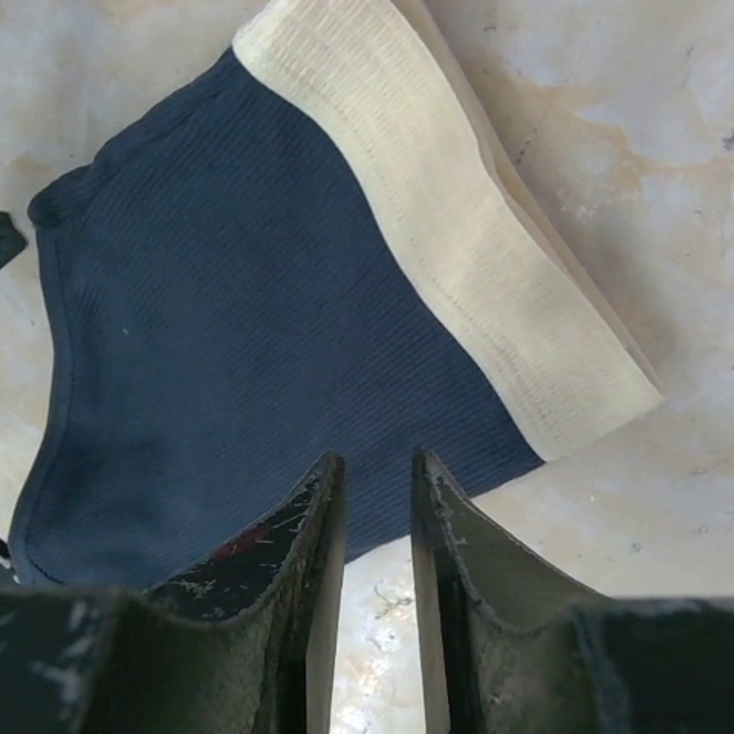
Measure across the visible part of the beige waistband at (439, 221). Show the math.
Actual size ≈ 3.7 cm
Opposite edges: (393, 256), (509, 168)
Apparent size = sqrt((509 - 393)^2 + (256 - 168)^2) = 146 px
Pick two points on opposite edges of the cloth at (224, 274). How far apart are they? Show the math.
Actual size ≈ 14.6 cm
Opposite edges: (140, 119), (373, 546)
Apparent size = sqrt((373 - 140)^2 + (546 - 119)^2) = 486 px
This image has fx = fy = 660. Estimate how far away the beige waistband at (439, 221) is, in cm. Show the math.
Depth = focal length * actual size / apparent size = 660 * 3.7 / 146 = 16.7 cm
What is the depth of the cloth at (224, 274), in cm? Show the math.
Depth = focal length * actual size / apparent size = 660 * 14.6 / 486 = 19.8 cm
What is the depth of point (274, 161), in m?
0.185
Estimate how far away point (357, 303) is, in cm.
19.7
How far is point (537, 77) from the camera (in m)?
0.166
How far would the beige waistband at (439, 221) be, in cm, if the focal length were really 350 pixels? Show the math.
Depth = focal length * actual size / apparent size = 350 * 3.7 / 146 = 8.9 cm
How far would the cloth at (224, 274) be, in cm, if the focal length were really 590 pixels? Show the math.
Depth = focal length * actual size / apparent size = 590 * 14.6 / 486 = 17.7 cm
